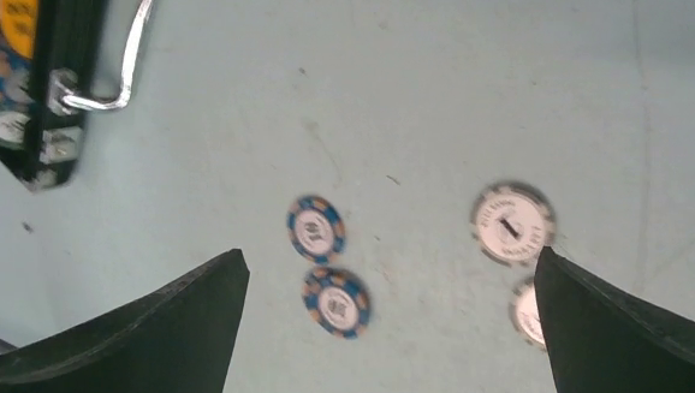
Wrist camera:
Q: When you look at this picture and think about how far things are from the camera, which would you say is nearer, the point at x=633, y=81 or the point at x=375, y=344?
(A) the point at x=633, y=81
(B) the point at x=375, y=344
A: (A) the point at x=633, y=81
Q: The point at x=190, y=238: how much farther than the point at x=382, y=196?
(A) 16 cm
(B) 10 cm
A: (B) 10 cm
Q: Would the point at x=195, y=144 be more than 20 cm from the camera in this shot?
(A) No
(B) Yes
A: (B) Yes
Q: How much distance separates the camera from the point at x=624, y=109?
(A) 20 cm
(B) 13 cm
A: (A) 20 cm
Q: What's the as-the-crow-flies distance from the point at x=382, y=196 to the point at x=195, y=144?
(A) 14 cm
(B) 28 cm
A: (A) 14 cm
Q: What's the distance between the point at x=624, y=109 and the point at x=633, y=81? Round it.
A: 1 cm
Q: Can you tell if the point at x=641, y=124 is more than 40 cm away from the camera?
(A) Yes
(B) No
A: (B) No
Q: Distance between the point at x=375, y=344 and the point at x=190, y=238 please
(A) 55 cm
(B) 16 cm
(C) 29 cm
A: (B) 16 cm
